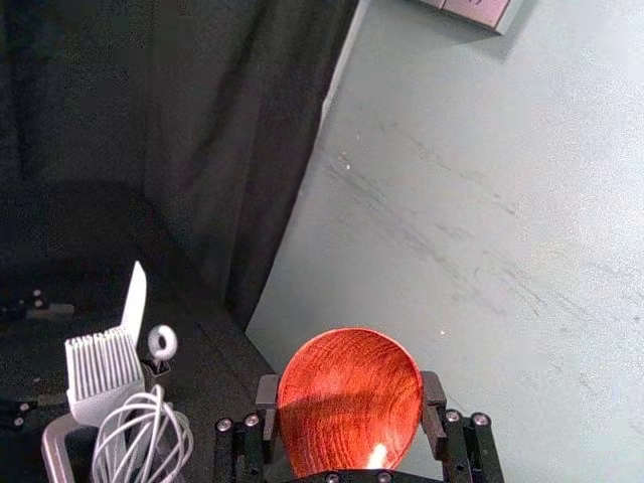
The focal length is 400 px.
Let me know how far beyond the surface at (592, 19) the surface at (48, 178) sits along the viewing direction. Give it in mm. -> 179
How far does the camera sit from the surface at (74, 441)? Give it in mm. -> 235
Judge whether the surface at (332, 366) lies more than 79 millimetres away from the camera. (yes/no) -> yes
